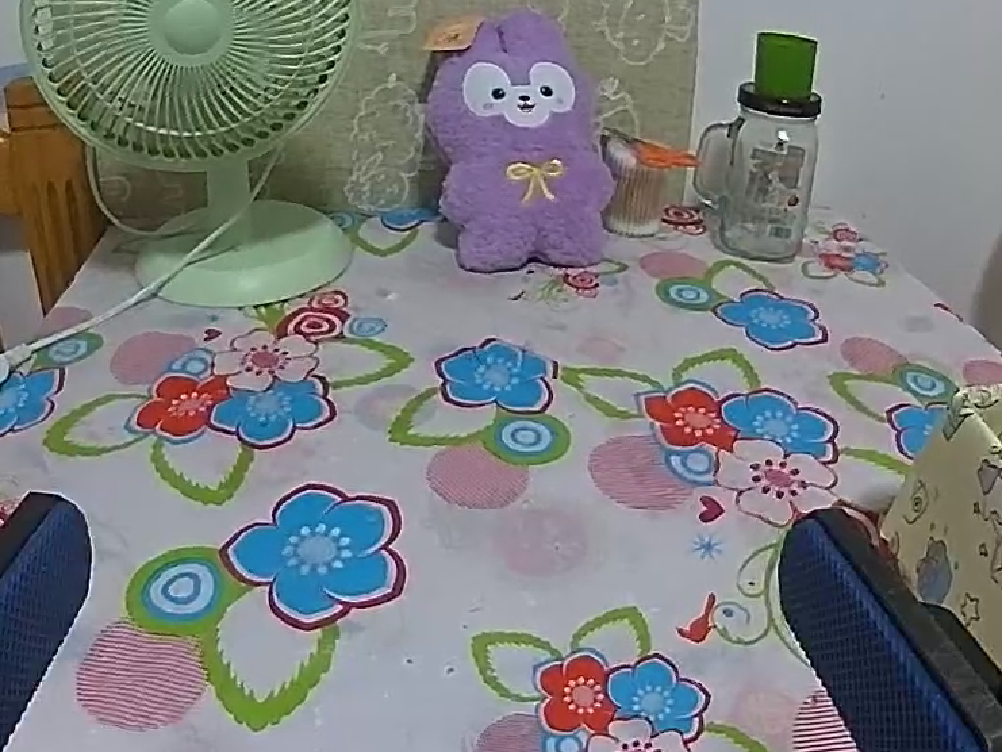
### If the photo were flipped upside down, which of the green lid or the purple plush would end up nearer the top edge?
The purple plush.

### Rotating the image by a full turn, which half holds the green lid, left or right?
Right.

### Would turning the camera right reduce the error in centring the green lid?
Yes.

